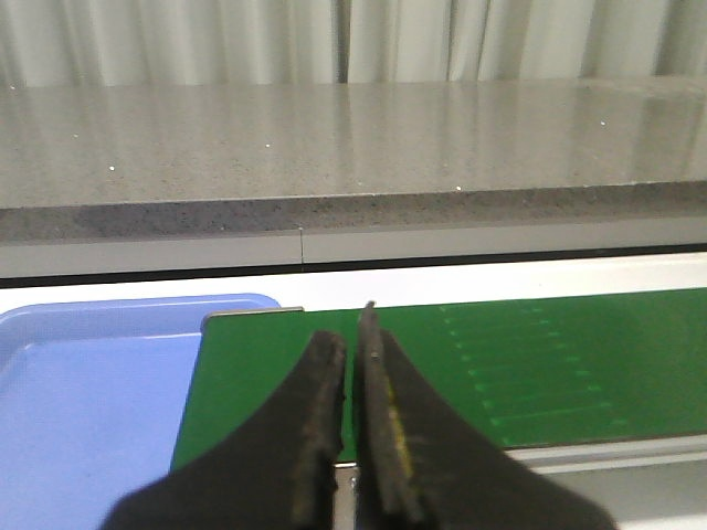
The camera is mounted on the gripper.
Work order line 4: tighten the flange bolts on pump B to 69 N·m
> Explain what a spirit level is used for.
A spirit level is used to check whether a surface is perfectly horizontal or vertical.
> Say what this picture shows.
A dark, blurry gripper points toward a green panel and a blue tray lying on a white surface, with a speckled countertop and a pale curtain behind.
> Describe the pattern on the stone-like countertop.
Fine speckles with small pale flecks
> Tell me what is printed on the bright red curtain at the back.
The curtain at the back is pale, not bright red, and no print can be seen on it.
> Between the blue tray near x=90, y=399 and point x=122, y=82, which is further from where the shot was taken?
Point x=122, y=82
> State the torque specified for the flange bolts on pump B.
The flange bolts on pump B should be tightened to 69 N·m.
